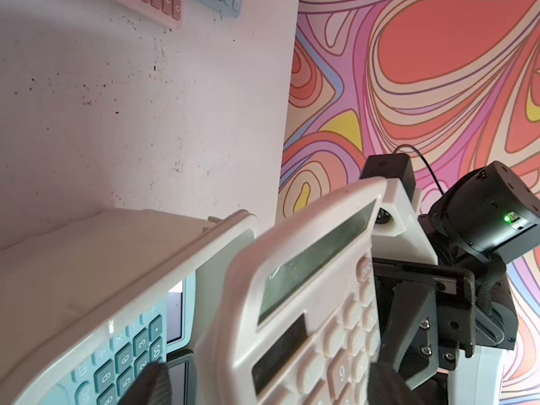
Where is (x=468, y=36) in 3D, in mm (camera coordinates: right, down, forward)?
(405, -317, 611)

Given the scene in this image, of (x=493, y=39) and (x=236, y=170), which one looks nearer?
(x=236, y=170)

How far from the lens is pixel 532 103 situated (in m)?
0.59

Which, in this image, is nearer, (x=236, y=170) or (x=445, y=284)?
(x=445, y=284)

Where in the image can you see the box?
(111, 279)

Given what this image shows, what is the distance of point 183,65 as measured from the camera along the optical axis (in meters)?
0.36

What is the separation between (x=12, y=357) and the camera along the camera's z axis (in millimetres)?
124

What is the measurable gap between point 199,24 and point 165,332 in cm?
32.2

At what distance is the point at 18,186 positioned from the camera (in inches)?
9.02

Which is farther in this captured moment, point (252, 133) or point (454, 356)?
point (252, 133)

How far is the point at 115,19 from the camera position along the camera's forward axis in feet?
0.90

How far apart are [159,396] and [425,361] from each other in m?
0.19

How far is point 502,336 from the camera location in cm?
28.0

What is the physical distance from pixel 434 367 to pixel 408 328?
4.4 cm

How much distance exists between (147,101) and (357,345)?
29.0 cm

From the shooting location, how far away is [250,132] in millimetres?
552

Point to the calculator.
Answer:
[302,340]

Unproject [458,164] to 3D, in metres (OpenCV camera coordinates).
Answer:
(0.415, -0.078, 0.656)

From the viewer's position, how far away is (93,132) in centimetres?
27.5
